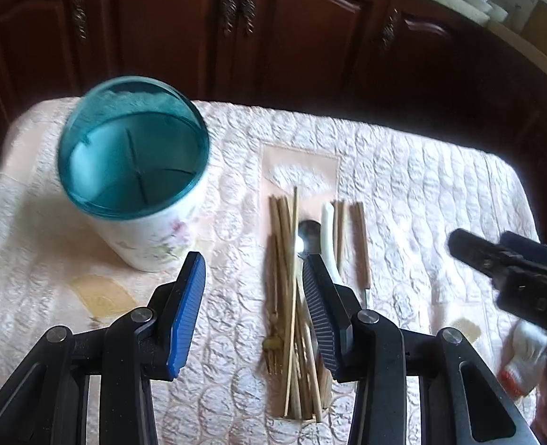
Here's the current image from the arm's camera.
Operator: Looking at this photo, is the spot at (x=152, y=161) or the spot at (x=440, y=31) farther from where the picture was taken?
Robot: spot at (x=440, y=31)
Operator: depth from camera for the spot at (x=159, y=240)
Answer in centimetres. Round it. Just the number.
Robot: 21
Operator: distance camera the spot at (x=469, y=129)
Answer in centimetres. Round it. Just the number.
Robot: 81
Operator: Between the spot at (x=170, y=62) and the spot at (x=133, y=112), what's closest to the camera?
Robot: spot at (x=133, y=112)
